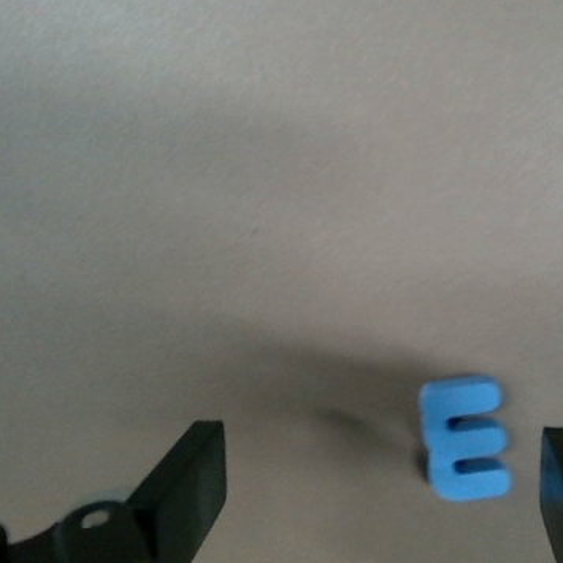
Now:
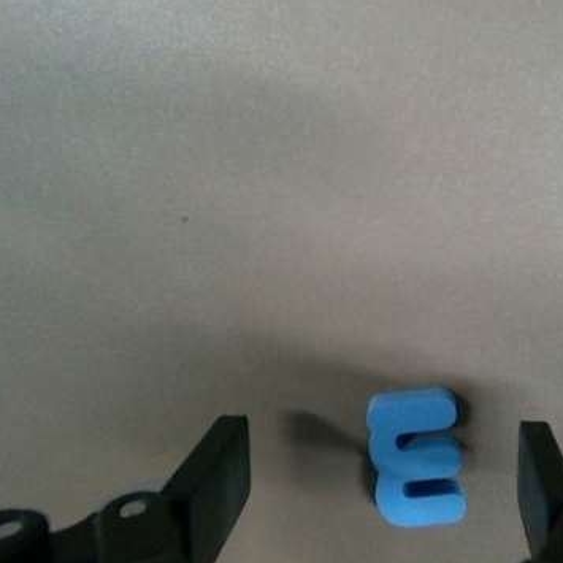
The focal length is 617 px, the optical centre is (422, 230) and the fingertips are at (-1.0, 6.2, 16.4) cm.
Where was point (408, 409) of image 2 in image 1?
[456, 395]
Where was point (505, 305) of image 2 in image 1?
[537, 300]
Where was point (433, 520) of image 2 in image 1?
[480, 495]
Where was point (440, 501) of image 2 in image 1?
[486, 477]
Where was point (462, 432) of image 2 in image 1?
[505, 414]
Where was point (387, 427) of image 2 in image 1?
[438, 411]
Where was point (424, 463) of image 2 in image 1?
[471, 443]
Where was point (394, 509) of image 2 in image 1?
[445, 485]
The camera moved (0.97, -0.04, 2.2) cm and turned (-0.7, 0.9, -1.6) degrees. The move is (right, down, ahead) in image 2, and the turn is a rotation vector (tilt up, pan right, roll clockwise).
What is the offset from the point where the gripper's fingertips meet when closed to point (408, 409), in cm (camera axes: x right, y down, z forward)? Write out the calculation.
In image 1: (456, 395)
Lens distortion: small
Corrected for the turn = (456, 395) rotated by (0.7, -0.9, 1.6) degrees = (442, 388)
Disparity in x = 442 - 408 = 34 px
Pixels from centre = 442 - 422 = 20 px
Depth = (focal length × move right - pixels from centre × move ahead) / disparity = (617 × 0.97 - 20 × 2.2) / 34 = (598.49 - 44) / 34 = 554.49 / 34 = 16.3 cm
Right of the camera = (x - centre x) × depth / focal length = (408 - 422) × 16.3 / 617 = -0.4 cm
Down from the camera = (y - centre y) × depth / focal length = (409 - 230) × 16.3 / 617 = 4.7 cm
From the fingertips = (right, down, depth) - fingertips = (-0.4, 4.7, 16.3) - (-1.0, 6.2, 16.4) = (0.6, -1.5, -0.1) cm
If I closed now, would that point be between the fingertips? maybe
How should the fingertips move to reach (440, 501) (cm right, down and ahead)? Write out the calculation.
In image 1: (486, 477)
Lens distortion: small
Corrected for the turn = (486, 477) rotated by (0.7, -0.9, 1.6) degrees = (469, 469)
Disparity in y = 469 - 501 = -32 px
Pixels from centre = 469 - 230 = 239 px
Depth = (focal length × move down - pixels from centre × move ahead) / disparity = (617 × (-0.04) - 239 × 2.2) / (-32) = (-24.68 - 525.8) / (-32) = -550.48 / (-32) = 17.2 cm
Right of the camera = (x - centre x) × depth / focal length = (440 - 422) × 17.2 / 617 = 0.5 cm
Down from the camera = (y - centre y) × depth / focal length = (501 - 230) × 17.2 / 617 = 7.6 cm
From the fingertips = (right, down, depth) - fingertips = (0.5, 7.6, 17.2) - (-1.0, 6.2, 16.4) = (1.5, 1.4, 0.8) cm
If I closed now, would that point be between the fingertips? maybe
